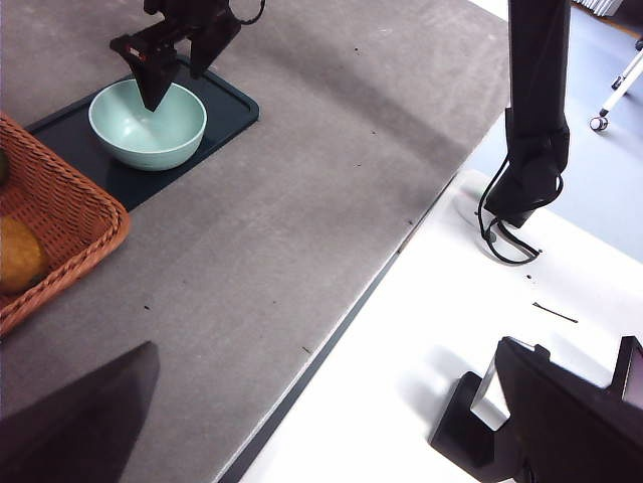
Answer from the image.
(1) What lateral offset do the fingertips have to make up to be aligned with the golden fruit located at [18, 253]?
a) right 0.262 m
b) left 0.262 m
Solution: b
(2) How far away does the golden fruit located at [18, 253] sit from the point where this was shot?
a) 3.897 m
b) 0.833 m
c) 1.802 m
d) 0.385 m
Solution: d
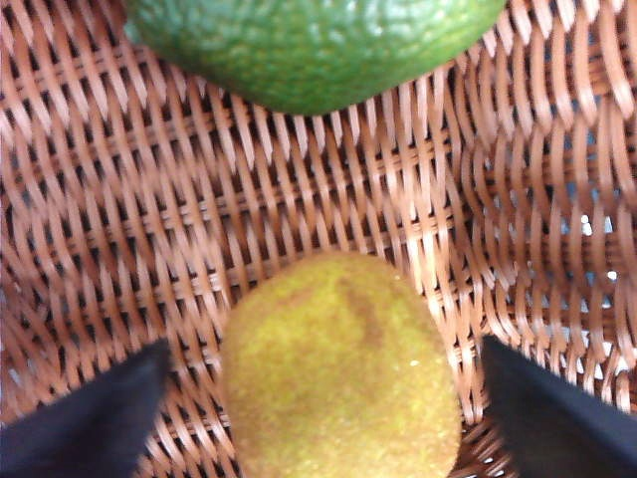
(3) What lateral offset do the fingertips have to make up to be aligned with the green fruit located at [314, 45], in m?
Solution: left 0.003 m
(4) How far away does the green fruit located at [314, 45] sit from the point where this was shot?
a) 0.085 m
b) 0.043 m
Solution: a
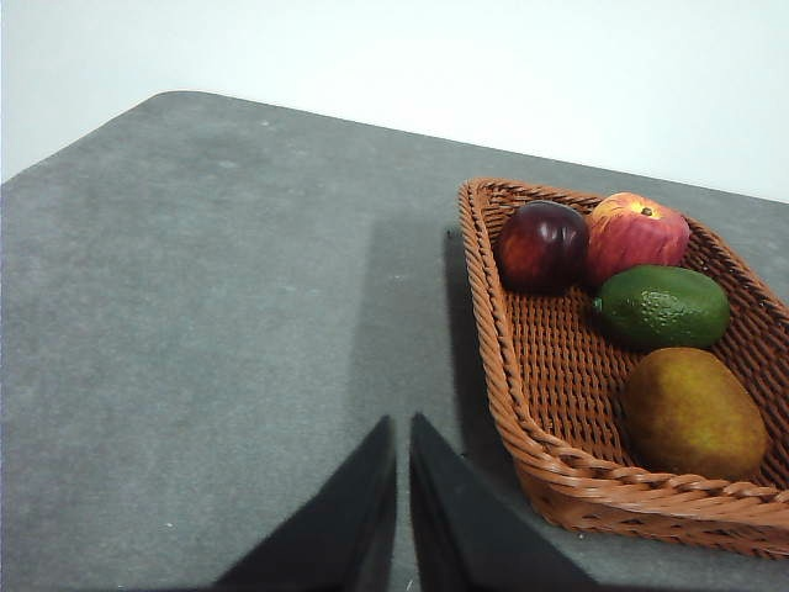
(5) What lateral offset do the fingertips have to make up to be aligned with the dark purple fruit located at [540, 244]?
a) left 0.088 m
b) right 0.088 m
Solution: b
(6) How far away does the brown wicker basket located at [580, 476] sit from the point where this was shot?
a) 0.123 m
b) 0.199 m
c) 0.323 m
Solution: b
